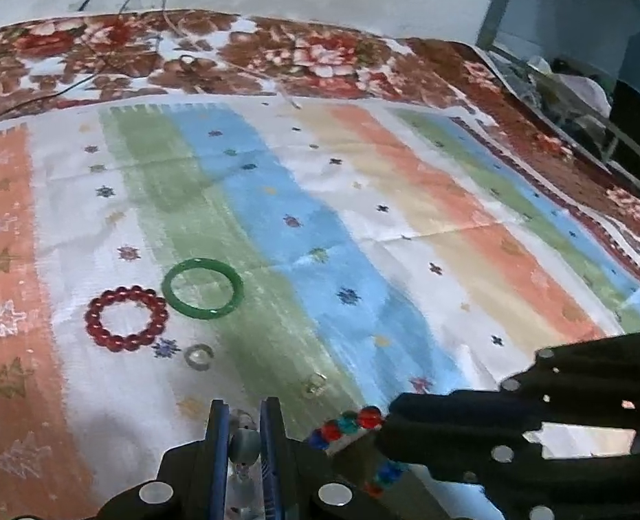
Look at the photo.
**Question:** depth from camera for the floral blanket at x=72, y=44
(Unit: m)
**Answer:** approx. 0.737 metres

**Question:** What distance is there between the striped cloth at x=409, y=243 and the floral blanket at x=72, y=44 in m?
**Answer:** approx. 0.822 metres

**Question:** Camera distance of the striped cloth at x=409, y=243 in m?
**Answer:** approx. 0.529 metres

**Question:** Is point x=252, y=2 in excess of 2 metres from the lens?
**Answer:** nope

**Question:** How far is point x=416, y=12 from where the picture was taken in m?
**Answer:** approx. 1.221 metres

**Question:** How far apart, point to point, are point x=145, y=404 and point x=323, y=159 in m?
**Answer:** approx. 0.460 metres

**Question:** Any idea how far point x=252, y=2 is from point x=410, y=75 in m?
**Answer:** approx. 0.469 metres

